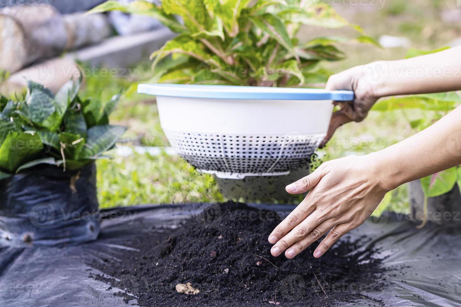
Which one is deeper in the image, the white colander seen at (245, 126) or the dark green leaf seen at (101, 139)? That would be the dark green leaf.
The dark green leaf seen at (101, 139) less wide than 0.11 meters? Yes.
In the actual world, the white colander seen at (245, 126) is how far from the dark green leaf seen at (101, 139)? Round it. 12 inches or so.
